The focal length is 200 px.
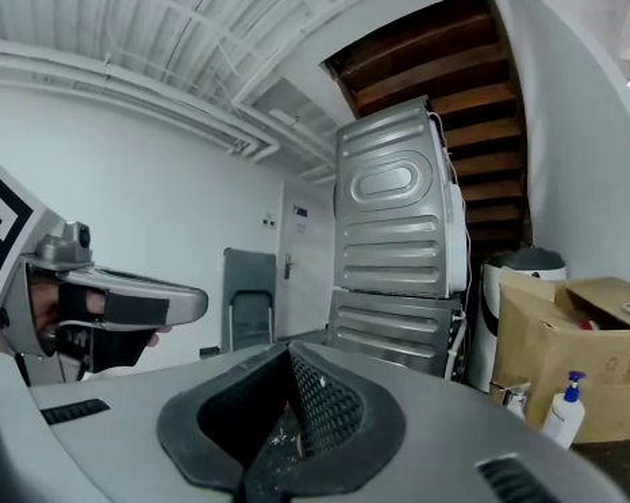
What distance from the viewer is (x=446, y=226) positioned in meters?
0.668

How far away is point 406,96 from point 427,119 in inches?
32.75

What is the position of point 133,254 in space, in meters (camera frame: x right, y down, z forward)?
(-1.457, 0.041, 1.267)

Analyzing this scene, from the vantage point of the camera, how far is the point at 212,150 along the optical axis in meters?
1.836

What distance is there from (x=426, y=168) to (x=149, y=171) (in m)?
2.008

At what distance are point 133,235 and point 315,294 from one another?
2.435m

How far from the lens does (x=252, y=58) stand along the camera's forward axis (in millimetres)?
1193

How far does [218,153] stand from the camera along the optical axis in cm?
188.2

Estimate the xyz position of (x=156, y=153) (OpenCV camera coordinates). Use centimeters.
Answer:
(-140.9, -88.9, 138.7)

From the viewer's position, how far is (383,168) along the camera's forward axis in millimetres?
819

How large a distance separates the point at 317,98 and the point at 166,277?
1999 millimetres

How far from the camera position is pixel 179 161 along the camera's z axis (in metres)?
1.564

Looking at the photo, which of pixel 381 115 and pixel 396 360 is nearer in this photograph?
pixel 396 360

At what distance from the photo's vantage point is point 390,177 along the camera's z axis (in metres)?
0.798

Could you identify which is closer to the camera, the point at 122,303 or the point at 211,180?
the point at 122,303

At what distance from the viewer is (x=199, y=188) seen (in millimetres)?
1731

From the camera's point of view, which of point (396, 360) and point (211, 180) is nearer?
point (396, 360)
